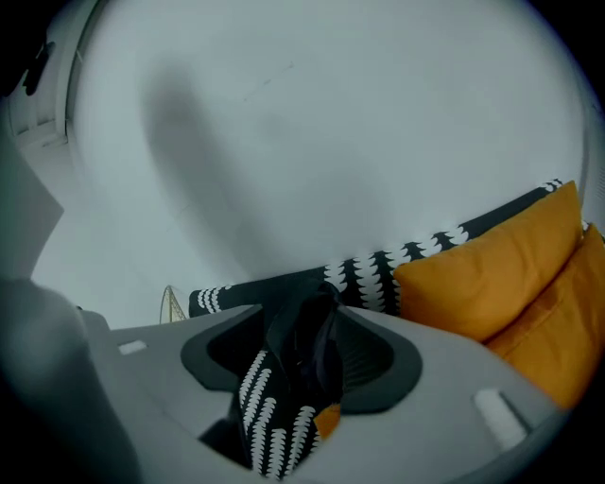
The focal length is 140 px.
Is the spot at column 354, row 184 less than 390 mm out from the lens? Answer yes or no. Yes
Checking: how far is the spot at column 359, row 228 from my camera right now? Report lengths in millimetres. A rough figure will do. 277 mm
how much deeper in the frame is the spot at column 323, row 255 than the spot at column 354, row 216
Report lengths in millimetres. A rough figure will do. 49 mm
